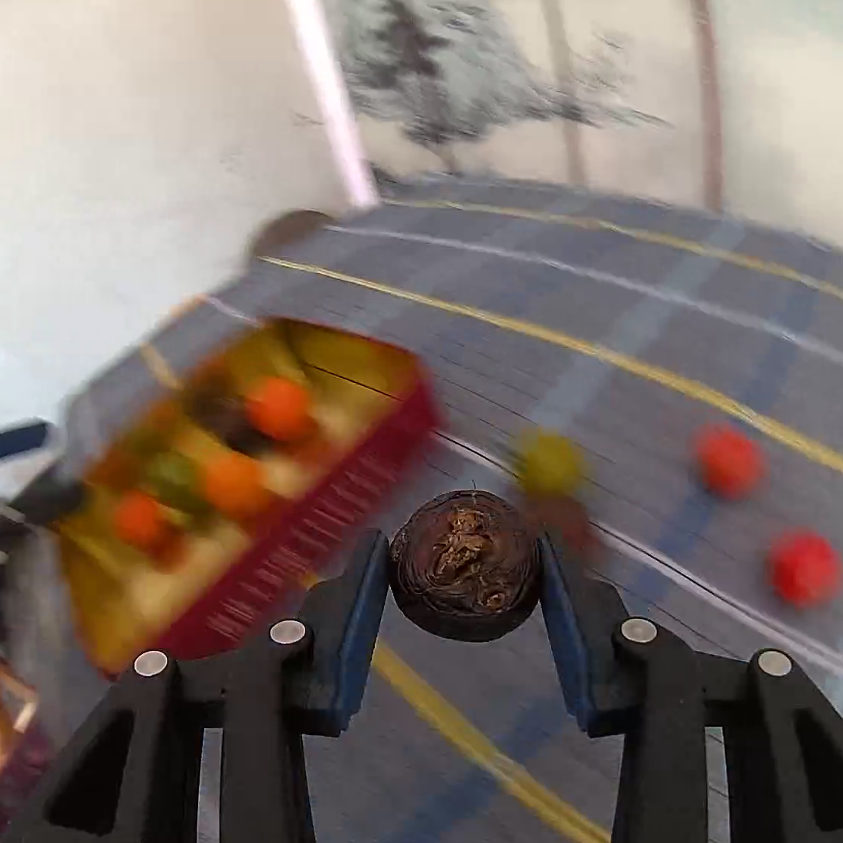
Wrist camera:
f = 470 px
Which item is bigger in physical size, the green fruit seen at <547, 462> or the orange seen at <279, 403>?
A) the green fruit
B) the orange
B
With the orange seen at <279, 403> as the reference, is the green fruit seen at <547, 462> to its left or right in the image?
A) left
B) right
B
